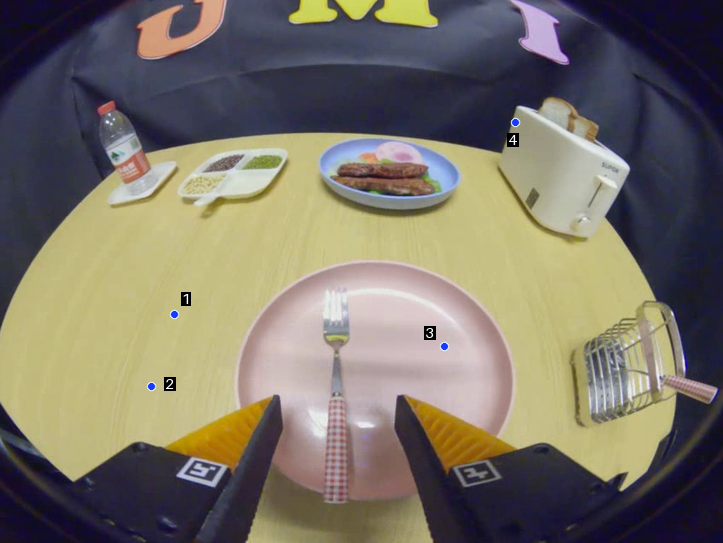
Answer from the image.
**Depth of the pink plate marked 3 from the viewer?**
approx. 20.9 cm

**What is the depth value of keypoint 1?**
approx. 21.5 cm

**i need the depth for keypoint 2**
approx. 16.2 cm

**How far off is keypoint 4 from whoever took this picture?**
approx. 35.7 cm

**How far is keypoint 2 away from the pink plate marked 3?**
approx. 25.4 cm

